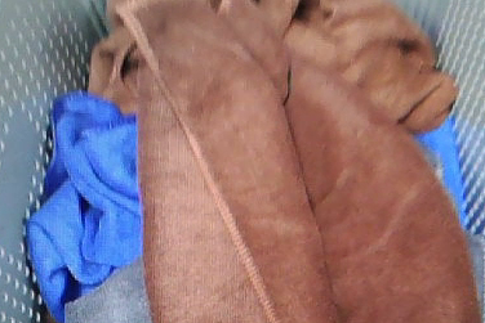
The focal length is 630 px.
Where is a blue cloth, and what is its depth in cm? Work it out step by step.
Position in the image: (84, 232)
Edge pixels: (39, 208), (141, 208)
Apparent size = 141 - 39 = 102 px
Actual size ≈ 5.5 cm
Depth = focal length × actual size / apparent size = 630 × 5.5 / 102 = 34.0 cm
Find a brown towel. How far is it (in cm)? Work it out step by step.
Position in the image: (305, 247)
Edge pixels: (147, 284), (456, 218)
Apparent size = √((456 - 147)² + (284 - 218)²) = 316 px
Actual size ≈ 16.0 cm
Depth = focal length × actual size / apparent size = 630 × 16.0 / 316 = 31.9 cm
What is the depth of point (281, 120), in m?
0.35
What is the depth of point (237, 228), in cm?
33.6
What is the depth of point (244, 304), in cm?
31.4
